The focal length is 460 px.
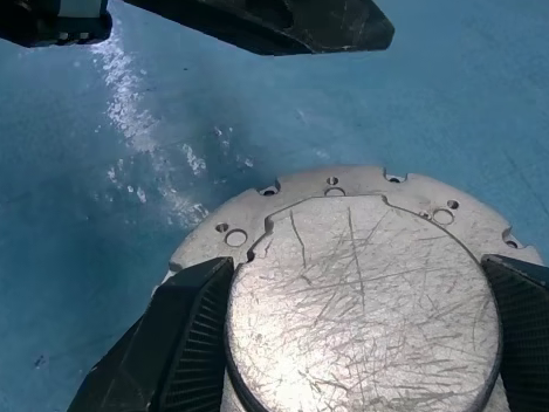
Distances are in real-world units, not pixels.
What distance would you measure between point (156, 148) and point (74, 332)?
0.263 ft

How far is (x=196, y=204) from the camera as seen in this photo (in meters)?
0.174

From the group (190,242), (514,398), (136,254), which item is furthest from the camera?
(136,254)

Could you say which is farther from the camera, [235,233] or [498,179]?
[498,179]

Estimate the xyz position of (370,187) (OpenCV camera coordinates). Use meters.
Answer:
(0.024, -0.004, 0.117)

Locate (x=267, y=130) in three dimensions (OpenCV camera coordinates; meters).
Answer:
(-0.003, -0.032, 0.201)

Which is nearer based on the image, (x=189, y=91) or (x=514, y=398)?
(x=514, y=398)

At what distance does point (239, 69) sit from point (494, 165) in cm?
12.1

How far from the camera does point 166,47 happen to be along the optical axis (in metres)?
0.226

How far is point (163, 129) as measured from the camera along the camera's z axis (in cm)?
19.7

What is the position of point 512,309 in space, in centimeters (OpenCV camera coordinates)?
(4.5, 2.0, 8.4)

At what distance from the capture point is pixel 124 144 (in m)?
0.192

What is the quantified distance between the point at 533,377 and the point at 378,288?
0.031 meters

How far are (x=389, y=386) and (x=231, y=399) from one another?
0.029 metres

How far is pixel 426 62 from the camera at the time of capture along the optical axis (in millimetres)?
232

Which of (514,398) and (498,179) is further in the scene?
(498,179)

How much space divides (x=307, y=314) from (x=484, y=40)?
219 millimetres

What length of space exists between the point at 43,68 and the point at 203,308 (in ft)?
0.616

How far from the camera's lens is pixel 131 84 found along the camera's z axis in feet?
0.697

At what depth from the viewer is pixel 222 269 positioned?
0.311ft

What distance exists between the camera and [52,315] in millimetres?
144

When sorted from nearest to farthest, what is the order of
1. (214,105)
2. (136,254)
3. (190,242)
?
1. (190,242)
2. (136,254)
3. (214,105)

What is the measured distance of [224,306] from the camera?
0.092 metres
